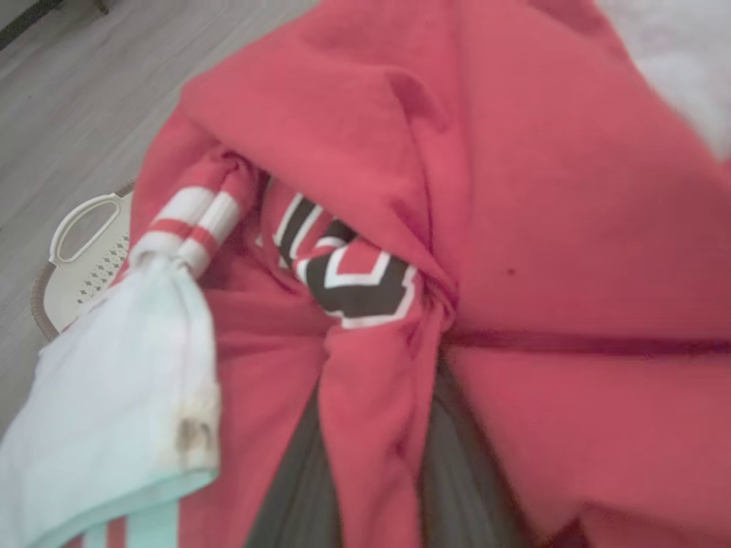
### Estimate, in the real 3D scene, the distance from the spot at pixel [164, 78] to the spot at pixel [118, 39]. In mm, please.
277 millimeters

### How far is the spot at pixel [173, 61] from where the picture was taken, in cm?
88.9 centimeters

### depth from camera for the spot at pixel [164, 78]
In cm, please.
86.5 centimeters

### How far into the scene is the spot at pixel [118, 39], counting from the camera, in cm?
98.6 centimeters

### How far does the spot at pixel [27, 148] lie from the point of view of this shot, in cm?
84.9 centimeters

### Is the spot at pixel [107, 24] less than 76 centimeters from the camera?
no

